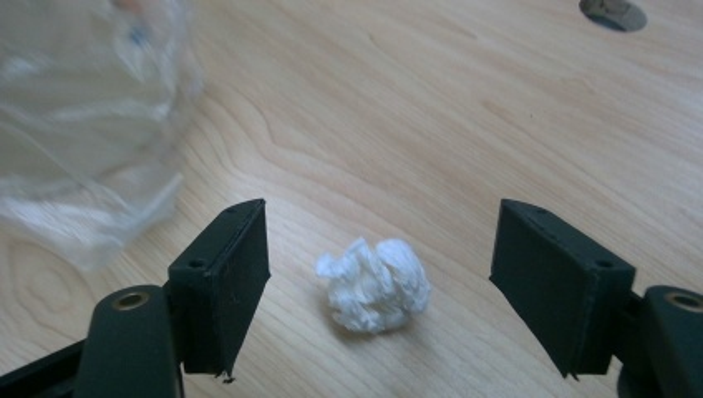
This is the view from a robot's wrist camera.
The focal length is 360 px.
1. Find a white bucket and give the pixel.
not in frame
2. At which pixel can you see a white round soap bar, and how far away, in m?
not in view
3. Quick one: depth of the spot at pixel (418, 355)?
around 0.15 m
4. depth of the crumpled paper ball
around 0.14 m
